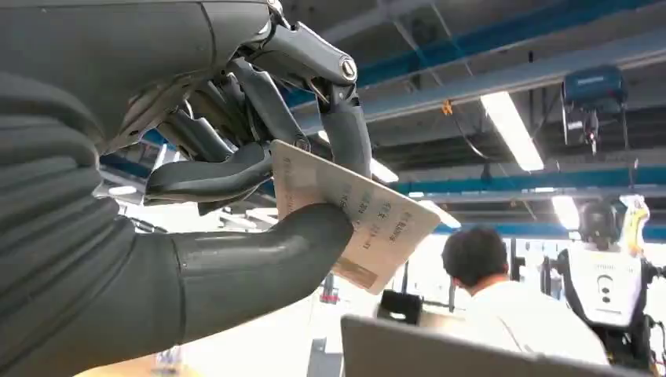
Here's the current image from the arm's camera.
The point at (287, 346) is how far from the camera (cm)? 58.1
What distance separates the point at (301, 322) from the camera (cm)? 60.7
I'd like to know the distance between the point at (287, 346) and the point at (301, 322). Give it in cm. 4.7
